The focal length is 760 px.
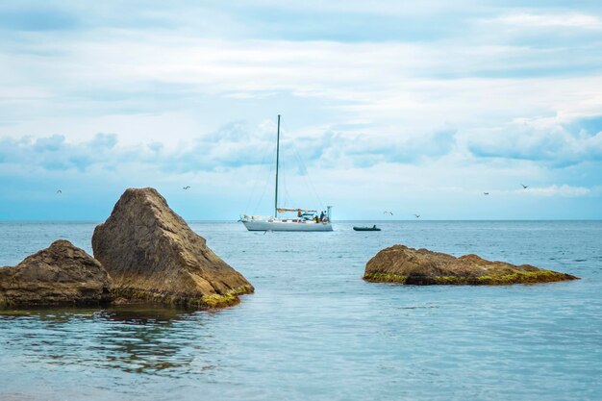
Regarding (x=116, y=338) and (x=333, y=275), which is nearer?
(x=116, y=338)

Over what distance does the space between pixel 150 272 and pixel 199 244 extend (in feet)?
8.68

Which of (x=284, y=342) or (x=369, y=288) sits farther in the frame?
(x=369, y=288)

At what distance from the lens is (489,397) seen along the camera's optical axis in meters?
16.5

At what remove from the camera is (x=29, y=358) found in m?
20.3

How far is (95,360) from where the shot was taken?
65.9 ft

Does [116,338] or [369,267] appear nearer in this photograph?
[116,338]

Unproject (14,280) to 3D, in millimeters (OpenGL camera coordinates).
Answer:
(-11407, -3183, -30375)

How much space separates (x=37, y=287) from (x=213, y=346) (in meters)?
11.4

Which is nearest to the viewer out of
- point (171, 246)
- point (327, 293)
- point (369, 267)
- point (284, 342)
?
point (284, 342)

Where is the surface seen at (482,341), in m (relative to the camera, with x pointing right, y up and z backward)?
(5.57, -4.34, -23.41)

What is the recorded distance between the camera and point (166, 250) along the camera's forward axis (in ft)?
101

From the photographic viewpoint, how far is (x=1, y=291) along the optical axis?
30.1 meters

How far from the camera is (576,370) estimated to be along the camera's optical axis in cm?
1923

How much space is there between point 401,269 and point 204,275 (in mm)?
13717

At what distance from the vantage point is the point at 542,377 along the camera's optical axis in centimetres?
1852

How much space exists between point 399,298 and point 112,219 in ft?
44.0

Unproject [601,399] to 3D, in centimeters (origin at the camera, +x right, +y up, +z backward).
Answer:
(650, -430, -1647)

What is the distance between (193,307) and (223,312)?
132 centimetres

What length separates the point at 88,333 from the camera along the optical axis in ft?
80.1

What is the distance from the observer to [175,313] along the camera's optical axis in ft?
94.3

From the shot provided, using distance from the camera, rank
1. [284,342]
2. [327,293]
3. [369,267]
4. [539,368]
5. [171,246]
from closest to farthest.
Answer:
1. [539,368]
2. [284,342]
3. [171,246]
4. [327,293]
5. [369,267]

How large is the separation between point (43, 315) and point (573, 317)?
19.7 meters
